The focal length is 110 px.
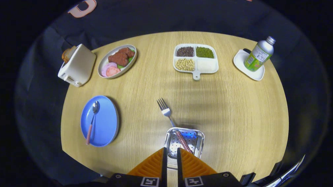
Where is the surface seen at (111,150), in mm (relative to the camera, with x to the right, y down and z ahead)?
(-199, 217, 290)

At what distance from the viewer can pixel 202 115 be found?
0.914 feet

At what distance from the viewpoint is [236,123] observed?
0.803ft

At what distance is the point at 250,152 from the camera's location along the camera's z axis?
0.638ft

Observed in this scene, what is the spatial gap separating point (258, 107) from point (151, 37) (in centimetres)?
57.1

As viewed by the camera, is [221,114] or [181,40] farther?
[181,40]

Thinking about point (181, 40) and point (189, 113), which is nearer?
point (189, 113)

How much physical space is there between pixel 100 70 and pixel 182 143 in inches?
18.60

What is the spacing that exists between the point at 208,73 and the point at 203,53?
0.095m

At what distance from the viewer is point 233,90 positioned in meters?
0.286

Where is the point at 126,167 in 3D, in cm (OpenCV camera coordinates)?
(-13.7, 27.4, 25.4)

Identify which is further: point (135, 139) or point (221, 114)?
point (135, 139)

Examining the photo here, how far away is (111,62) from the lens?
42.1cm

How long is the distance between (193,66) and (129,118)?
284mm

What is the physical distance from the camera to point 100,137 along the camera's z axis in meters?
0.304

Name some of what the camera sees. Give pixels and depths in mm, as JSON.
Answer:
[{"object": "plate", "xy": [106, 121], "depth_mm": 325}, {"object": "table", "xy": [221, 115], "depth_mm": 266}, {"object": "holder", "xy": [193, 142], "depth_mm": 241}]

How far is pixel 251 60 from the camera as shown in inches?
10.02

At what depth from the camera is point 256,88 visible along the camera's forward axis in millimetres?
269
